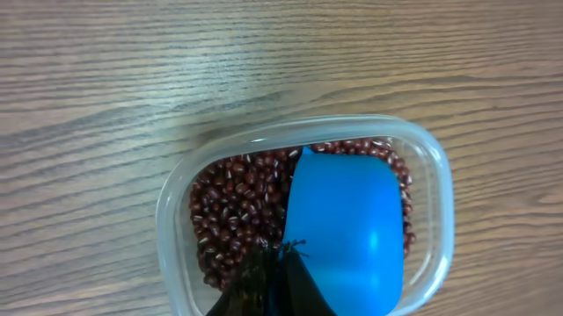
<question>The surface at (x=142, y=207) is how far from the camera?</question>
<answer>The surface at (x=142, y=207) sits about 19.5 centimetres away.</answer>
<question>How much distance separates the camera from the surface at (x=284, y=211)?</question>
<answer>16.4 centimetres.</answer>
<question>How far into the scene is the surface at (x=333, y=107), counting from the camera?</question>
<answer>Somewhere near 21.6 centimetres.</answer>
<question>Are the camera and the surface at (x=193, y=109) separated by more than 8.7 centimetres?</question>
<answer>yes</answer>
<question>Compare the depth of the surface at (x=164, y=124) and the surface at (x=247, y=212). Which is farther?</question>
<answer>Probably the surface at (x=164, y=124).</answer>
